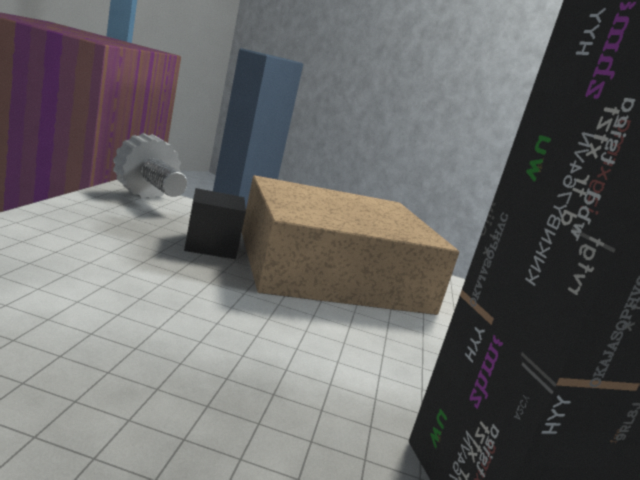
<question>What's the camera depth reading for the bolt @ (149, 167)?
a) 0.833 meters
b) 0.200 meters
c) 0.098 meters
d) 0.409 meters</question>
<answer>d</answer>
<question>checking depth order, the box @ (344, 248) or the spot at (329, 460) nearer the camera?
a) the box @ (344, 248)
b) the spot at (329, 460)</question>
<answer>b</answer>
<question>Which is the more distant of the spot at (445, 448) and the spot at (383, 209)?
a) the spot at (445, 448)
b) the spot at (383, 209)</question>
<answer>b</answer>
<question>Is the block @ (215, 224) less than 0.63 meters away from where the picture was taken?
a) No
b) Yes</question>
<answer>b</answer>
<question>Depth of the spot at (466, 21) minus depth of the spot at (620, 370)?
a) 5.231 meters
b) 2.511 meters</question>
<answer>b</answer>
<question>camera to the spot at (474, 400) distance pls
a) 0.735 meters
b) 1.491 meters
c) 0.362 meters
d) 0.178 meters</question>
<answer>d</answer>
